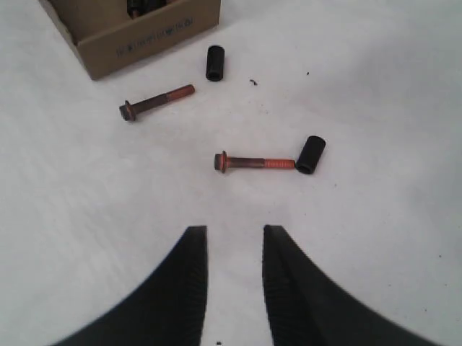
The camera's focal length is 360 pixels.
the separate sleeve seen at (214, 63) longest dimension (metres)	0.038
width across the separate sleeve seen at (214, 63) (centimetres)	1.8
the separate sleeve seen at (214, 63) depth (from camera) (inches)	13.8
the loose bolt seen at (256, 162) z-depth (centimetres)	31.6
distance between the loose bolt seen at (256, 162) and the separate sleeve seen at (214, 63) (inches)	4.3
